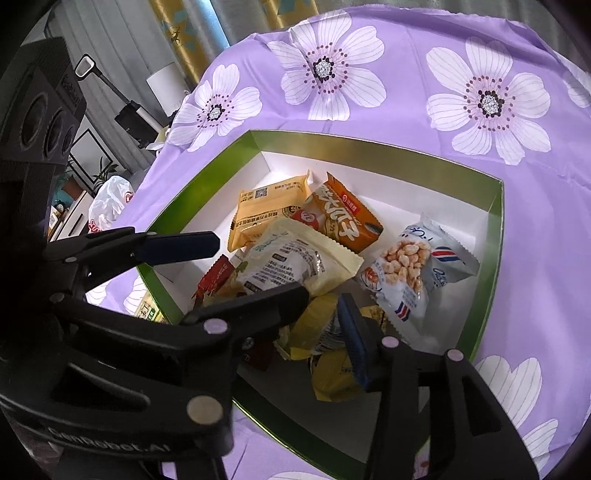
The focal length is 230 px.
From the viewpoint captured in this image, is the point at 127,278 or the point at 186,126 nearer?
the point at 127,278

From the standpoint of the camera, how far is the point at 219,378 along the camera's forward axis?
4.4 centimetres

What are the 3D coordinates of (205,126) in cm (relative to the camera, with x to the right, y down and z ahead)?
(-21.9, -27.6, 46.7)

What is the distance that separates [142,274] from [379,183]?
22.9 cm

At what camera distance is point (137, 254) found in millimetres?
106

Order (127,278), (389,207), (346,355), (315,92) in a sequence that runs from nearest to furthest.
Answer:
(346,355), (389,207), (127,278), (315,92)

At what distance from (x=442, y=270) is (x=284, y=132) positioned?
19.5 cm

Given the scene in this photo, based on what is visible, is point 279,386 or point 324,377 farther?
point 279,386

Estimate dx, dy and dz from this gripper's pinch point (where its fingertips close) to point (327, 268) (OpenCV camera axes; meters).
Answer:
(0.017, -0.020, 0.004)

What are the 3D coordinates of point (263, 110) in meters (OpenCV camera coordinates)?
(-0.072, -0.289, 0.438)

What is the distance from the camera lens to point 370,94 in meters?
0.32

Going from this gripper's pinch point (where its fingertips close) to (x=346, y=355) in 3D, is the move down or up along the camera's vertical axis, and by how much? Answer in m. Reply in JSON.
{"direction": "down", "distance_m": 0.025}

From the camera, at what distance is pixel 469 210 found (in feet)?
0.48

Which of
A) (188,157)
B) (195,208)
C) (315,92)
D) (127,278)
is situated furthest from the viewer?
(188,157)

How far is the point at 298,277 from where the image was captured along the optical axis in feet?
0.39

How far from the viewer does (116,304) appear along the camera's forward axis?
0.798ft

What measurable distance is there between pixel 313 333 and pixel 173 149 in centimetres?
50.0

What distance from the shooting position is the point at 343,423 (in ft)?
0.38

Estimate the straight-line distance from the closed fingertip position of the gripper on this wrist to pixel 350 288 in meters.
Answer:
0.05

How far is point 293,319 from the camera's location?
0.301 feet

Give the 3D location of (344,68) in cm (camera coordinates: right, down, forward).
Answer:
(8.4, -30.1, 30.5)

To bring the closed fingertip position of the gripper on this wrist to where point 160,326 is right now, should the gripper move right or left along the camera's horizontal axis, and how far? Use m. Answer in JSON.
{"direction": "left", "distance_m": 0.038}

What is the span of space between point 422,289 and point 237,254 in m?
0.16

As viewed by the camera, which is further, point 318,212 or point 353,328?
point 318,212

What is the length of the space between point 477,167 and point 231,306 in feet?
0.99

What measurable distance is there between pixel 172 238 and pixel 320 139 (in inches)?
6.06

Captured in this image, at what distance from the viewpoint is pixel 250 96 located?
16.81 inches
